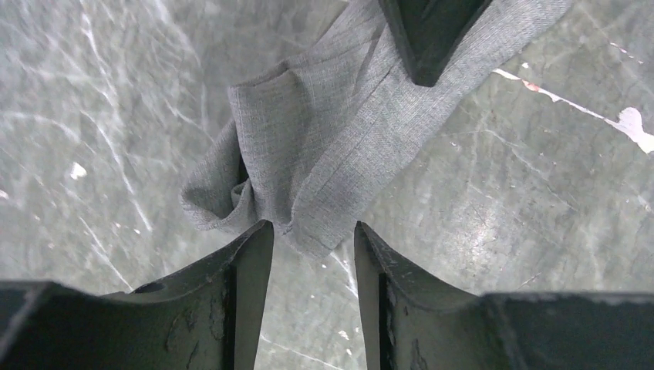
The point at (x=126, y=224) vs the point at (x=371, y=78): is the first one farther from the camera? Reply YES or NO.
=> YES
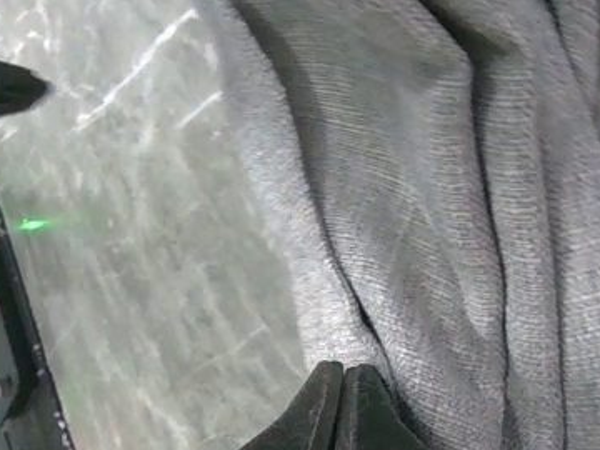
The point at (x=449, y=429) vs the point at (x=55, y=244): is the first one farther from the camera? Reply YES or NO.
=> NO
